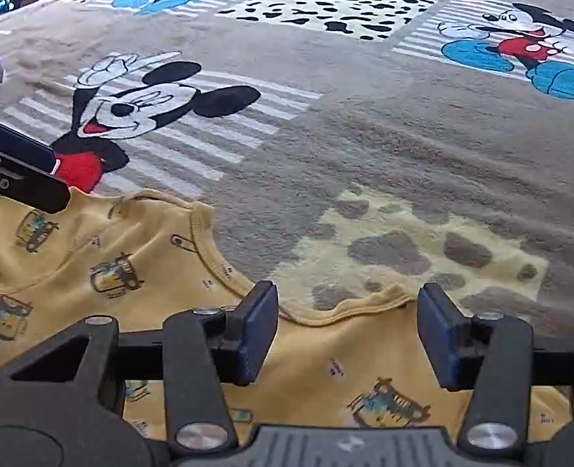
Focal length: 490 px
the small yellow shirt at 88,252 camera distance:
28.7 centimeters
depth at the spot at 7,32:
69.4 centimeters
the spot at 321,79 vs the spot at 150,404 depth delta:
25.1 centimeters
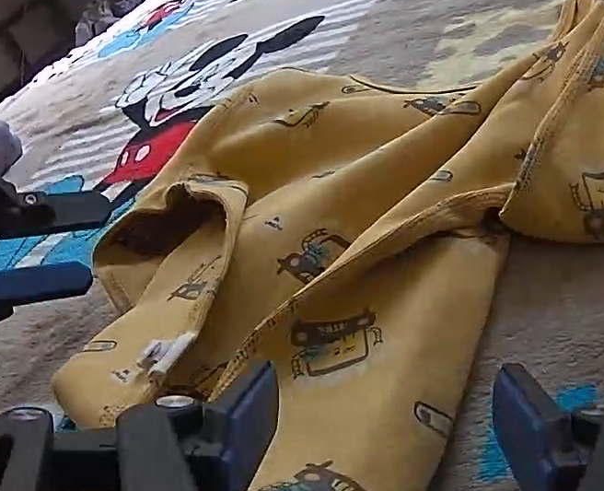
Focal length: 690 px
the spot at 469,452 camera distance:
18.2 centimeters
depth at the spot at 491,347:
20.9 centimeters
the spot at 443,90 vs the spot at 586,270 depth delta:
15.8 centimeters
